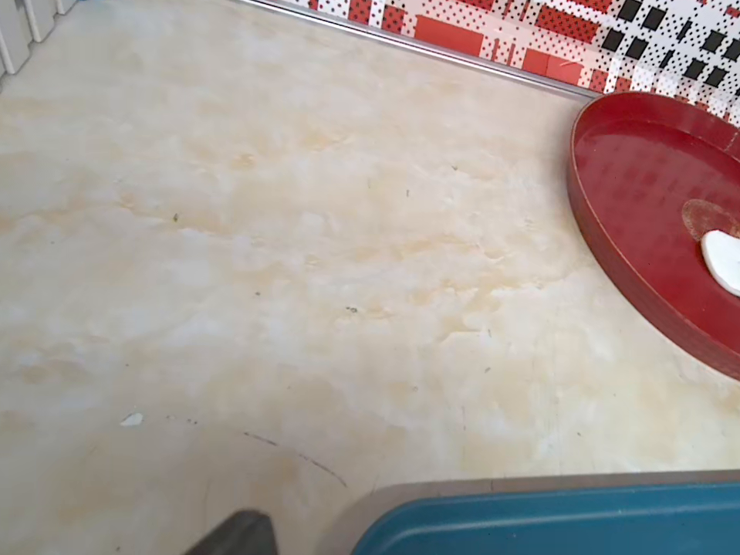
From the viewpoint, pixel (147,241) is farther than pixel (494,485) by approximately 0.050 meters.
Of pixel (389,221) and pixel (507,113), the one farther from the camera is pixel (507,113).
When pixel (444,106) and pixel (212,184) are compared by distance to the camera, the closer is pixel (212,184).
